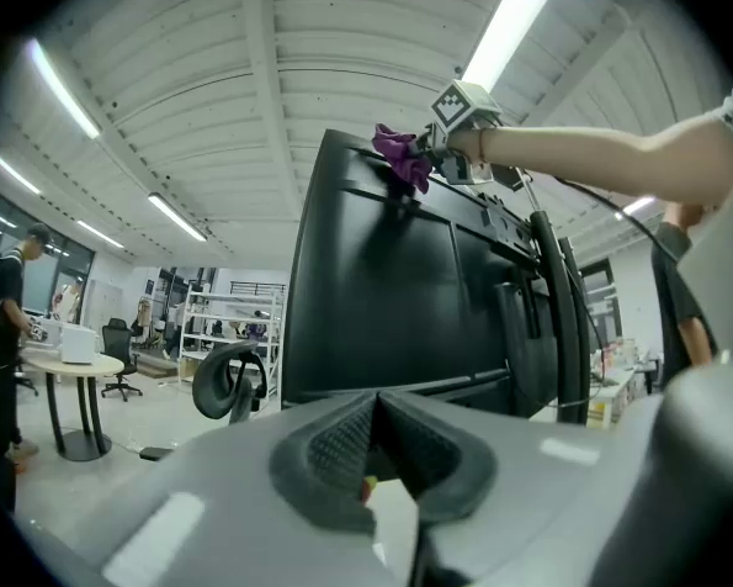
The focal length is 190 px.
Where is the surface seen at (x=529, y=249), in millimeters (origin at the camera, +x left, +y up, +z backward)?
(-364, 102, -334)

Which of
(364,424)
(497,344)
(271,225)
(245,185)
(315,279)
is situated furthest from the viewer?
(271,225)

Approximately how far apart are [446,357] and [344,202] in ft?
0.995

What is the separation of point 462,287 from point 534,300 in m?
0.228

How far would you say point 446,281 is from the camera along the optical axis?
31.9cm

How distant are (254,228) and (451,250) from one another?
3303mm

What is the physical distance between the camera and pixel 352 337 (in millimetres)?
238

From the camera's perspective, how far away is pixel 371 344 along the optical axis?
24.2 cm

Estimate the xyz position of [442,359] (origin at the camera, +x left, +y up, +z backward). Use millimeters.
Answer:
(-120, -104, -271)

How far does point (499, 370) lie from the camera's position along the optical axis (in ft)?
1.001

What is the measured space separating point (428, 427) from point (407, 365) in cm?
19.2

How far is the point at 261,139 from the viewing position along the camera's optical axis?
4.417 feet

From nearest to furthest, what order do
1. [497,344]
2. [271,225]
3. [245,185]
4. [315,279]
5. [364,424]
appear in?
[364,424]
[315,279]
[497,344]
[245,185]
[271,225]

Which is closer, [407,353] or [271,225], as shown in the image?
[407,353]

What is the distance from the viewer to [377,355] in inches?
9.44

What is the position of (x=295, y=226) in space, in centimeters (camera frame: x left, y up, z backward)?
(110.9, 104.9, -272.6)

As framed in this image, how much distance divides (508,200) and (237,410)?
9.790 ft

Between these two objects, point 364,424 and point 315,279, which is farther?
point 315,279

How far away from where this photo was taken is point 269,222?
262.2 centimetres

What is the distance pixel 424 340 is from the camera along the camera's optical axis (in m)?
0.269

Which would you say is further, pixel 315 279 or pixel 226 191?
pixel 226 191

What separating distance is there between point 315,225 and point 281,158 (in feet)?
5.707

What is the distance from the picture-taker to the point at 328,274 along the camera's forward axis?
0.253 metres
